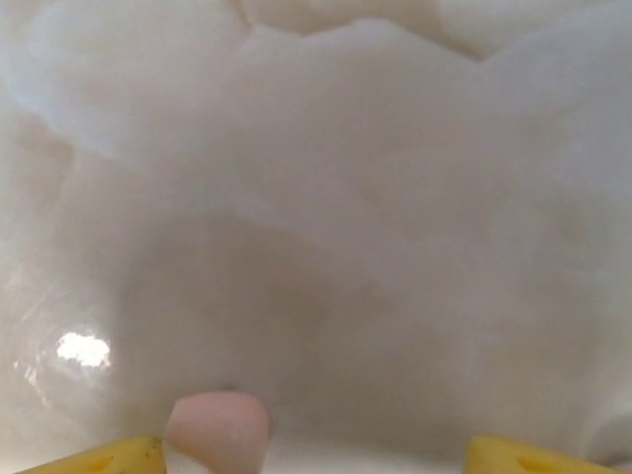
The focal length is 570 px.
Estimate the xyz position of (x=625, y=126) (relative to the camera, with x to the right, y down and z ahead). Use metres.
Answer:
(0.047, -0.017, 0.086)

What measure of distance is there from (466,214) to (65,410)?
77 millimetres

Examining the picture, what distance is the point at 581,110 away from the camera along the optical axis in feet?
0.28

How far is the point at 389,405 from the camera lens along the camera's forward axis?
0.10 m

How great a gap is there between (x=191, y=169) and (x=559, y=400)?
0.238 ft

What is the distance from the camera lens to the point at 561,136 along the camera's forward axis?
0.09 metres

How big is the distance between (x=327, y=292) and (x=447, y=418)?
0.03 m

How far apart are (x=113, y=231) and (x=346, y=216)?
1.48 inches

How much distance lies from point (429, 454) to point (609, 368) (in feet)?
0.11

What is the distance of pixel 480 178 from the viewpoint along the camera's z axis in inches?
3.45

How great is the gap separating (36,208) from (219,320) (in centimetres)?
3.5

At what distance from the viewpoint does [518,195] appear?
0.09m

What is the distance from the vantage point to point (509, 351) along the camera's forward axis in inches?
3.70

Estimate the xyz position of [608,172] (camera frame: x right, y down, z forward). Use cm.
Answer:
(4.5, -1.0, 8.7)

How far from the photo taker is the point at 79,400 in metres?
0.10

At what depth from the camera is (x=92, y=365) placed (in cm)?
9.6

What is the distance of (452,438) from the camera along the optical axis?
9.8cm

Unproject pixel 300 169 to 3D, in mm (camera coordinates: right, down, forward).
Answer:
(-2, -10, 88)
